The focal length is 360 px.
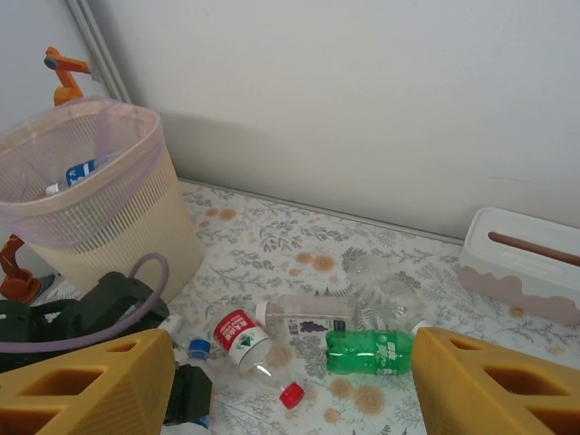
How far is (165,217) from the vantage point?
58.4 cm

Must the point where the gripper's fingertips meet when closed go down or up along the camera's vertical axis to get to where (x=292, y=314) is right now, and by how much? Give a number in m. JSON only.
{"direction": "down", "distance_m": 0.112}

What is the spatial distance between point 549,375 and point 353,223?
0.682 meters

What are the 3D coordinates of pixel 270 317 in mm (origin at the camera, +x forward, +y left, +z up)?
(552, 32, -156)

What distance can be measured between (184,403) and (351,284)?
33.9cm

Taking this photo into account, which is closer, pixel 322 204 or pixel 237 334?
pixel 237 334

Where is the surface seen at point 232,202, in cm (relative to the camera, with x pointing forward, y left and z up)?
(84.3, 13.8, 3.3)

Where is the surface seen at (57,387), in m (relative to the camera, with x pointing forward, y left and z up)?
(0.071, 0.047, -0.034)

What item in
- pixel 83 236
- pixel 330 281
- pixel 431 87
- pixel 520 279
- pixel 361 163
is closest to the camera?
pixel 83 236

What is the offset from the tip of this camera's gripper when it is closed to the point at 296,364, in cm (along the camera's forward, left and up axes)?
(44.7, -0.8, -19.1)

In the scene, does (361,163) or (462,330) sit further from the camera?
(361,163)

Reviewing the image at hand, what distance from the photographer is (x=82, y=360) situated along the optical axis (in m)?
0.073

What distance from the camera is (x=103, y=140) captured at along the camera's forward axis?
651mm

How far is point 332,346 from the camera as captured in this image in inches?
19.85

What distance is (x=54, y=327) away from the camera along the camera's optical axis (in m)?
0.326

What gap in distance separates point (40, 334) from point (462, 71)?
1.986 ft

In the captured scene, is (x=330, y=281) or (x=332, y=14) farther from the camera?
(x=330, y=281)

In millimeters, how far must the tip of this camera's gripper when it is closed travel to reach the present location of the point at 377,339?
434

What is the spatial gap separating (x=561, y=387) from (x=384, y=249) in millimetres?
634

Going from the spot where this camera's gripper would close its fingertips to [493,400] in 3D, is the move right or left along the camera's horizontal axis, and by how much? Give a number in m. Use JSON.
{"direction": "right", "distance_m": 0.033}

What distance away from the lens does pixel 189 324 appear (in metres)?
0.614

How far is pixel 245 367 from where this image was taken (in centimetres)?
50.1

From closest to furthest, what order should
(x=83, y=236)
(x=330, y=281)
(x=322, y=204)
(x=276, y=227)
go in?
(x=83, y=236)
(x=330, y=281)
(x=276, y=227)
(x=322, y=204)

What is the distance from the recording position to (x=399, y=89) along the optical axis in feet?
1.905

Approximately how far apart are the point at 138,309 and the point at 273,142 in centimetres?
52.9

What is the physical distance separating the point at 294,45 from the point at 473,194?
0.416 m

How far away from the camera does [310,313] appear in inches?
21.03
